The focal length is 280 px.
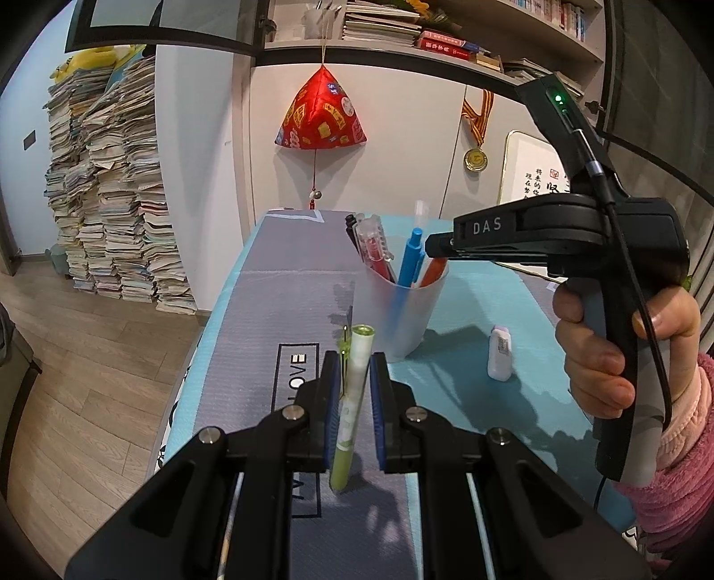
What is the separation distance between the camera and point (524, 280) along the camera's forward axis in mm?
384

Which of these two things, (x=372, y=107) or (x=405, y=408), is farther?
(x=372, y=107)

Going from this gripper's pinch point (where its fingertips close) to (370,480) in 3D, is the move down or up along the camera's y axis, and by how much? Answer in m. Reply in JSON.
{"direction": "down", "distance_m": 0.101}

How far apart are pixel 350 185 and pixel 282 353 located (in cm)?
53.4

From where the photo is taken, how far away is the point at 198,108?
0.44 metres

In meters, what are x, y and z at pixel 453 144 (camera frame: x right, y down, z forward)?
(0.238, -0.368, 0.589)

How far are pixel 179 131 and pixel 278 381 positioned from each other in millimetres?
641

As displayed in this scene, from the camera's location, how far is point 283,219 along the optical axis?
45.4cm

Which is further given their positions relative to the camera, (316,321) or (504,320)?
(504,320)

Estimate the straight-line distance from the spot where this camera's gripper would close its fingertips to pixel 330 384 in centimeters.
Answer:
4.0

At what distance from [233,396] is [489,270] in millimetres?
386

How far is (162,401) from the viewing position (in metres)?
0.63

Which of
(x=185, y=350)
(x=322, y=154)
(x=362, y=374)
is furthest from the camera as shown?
(x=185, y=350)

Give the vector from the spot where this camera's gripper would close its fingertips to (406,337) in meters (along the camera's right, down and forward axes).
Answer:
(0.042, 0.006, 0.103)

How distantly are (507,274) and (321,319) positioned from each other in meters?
0.30

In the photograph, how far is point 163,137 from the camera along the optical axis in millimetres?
473

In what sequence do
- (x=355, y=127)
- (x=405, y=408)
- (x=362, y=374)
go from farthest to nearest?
1. (x=355, y=127)
2. (x=362, y=374)
3. (x=405, y=408)

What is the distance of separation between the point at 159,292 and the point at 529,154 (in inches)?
48.34

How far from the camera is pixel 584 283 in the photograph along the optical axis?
0.326 feet

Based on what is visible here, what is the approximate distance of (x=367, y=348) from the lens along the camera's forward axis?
12.1cm

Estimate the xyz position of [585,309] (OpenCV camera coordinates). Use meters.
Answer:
(0.111, 0.009, 0.099)

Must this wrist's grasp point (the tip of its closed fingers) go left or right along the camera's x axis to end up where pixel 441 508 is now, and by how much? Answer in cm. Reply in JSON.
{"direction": "right", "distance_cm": 1.8}

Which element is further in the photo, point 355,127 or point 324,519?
point 355,127

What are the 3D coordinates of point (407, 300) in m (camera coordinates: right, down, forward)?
(0.036, 0.007, 0.199)

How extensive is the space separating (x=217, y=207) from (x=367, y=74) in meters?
0.49

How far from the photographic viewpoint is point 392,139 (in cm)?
58.5

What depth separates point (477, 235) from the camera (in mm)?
122
